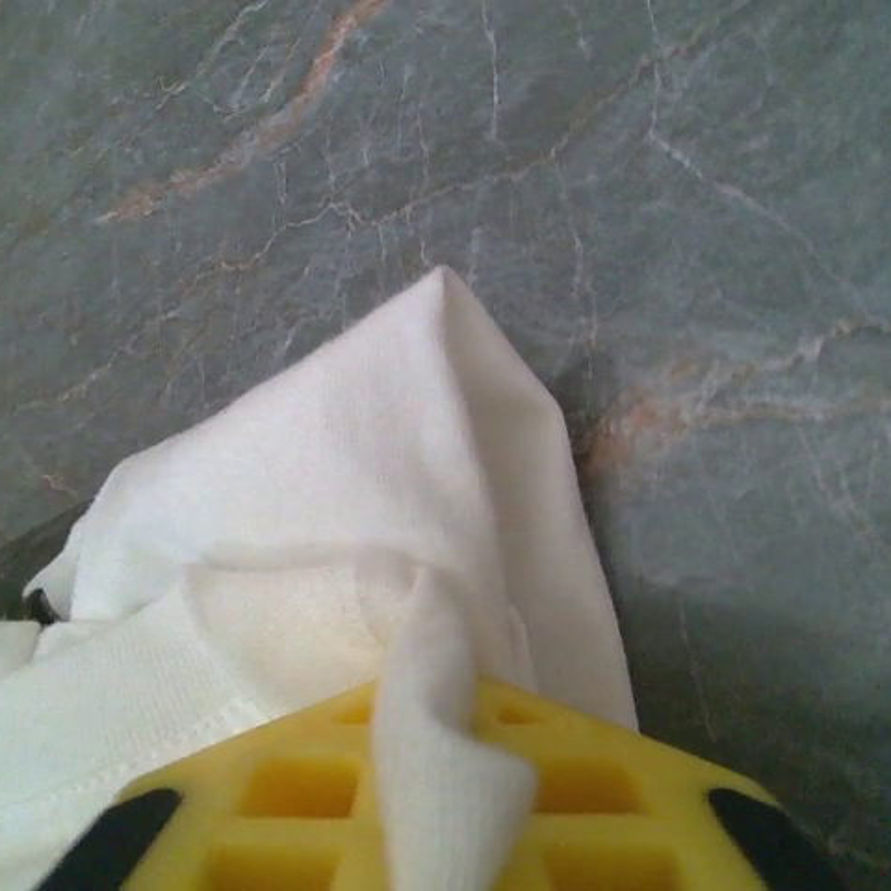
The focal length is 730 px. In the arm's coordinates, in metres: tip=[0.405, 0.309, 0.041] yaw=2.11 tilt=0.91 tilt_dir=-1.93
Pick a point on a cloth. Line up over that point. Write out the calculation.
Cloth: at (370, 520)
Where the gripper would land: (526, 696)
Offset right in the image ≈ -0.007 m
Offset up in the image ≈ 0.025 m
Image right, in the arm's axes = (cos(yaw), sin(yaw)) = (cos(2.11), sin(2.11)) = (-0.513, 0.858)
Image up, in the arm's axes = (-sin(yaw), cos(yaw)) = (-0.858, -0.513)
Move = offset right · image right + offset up · image up = -0.007 · (-0.513, 0.858) + 0.025 · (-0.858, -0.513) = (-0.018, -0.019) m
New position = tip + move = (0.405, 0.309) + (-0.018, -0.019) = (0.387, 0.290) m
Distance to move = √((-0.018)² + (-0.019)²) = 0.026 m
Lined up to begin with (within 0.02 m)? 0.026 ≥ 0.02, so no
